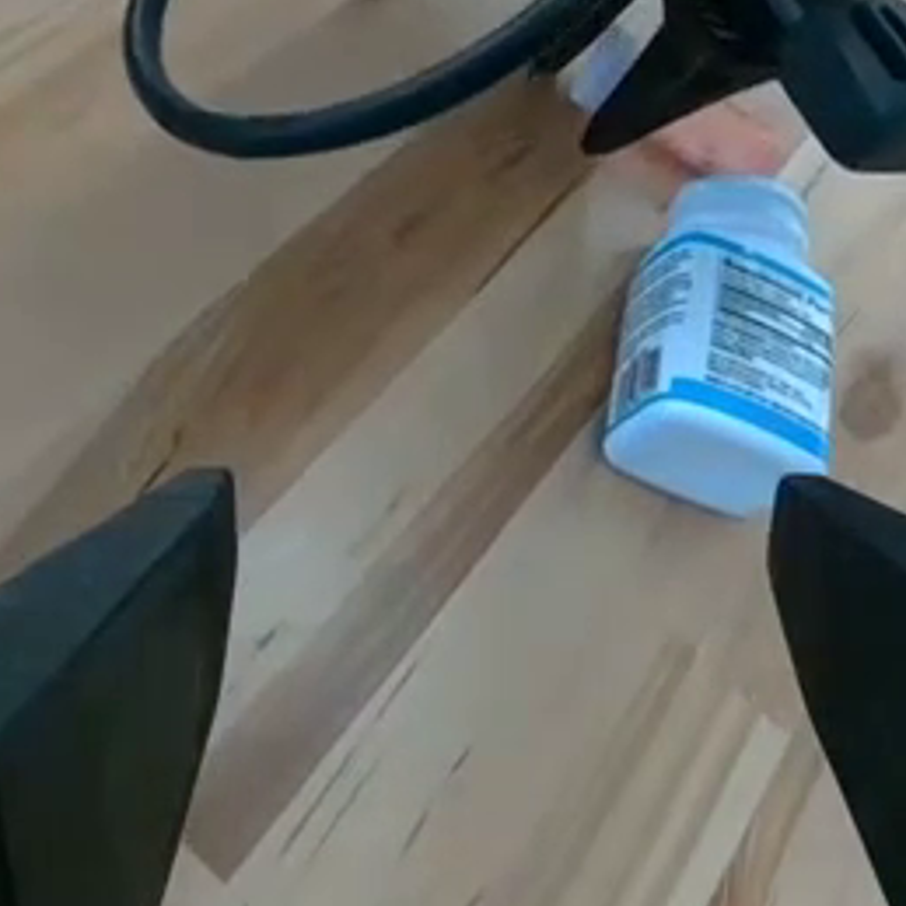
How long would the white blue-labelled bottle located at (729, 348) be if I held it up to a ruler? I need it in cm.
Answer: 9.0 cm
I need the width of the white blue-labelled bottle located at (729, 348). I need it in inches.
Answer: 2.1 in
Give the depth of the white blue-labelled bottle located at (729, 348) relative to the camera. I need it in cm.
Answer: 27.5 cm
